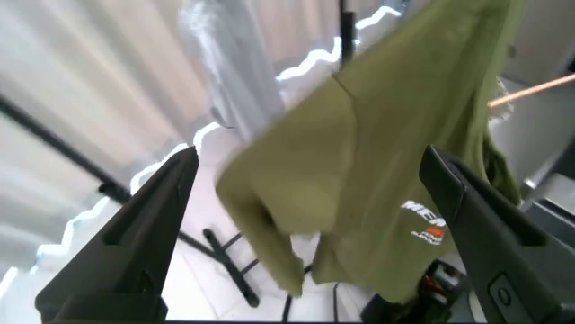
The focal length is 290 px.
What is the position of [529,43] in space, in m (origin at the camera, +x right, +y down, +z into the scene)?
(1.110, -0.545, 1.318)

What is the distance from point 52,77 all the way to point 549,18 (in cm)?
197.4

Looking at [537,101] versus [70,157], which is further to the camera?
[537,101]

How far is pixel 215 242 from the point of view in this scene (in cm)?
128.4

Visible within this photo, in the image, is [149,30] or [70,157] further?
[149,30]

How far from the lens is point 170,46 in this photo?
49.19 inches

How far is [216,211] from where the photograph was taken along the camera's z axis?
1.390m

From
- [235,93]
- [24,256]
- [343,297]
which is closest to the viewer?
[235,93]

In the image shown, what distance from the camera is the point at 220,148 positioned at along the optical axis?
1.585m

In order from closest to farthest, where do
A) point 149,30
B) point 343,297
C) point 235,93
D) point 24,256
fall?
point 235,93 → point 343,297 → point 149,30 → point 24,256

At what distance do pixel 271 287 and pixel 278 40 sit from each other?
1.208 m

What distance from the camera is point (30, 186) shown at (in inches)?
48.26

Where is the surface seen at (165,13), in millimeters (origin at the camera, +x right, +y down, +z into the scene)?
(-476, -595, 1157)

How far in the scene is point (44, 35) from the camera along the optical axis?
96.5 centimetres

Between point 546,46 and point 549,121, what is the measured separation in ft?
1.093

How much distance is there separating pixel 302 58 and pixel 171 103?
816 millimetres

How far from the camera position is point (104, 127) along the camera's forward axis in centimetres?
128.5

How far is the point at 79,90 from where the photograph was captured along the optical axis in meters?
1.130

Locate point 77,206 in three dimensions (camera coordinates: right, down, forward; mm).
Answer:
(-1029, 213, 1440)

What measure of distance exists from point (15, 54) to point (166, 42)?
0.496 m

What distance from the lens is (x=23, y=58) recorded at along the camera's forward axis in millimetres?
968

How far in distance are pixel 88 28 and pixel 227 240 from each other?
97.1 cm

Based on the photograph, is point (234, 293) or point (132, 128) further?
point (132, 128)
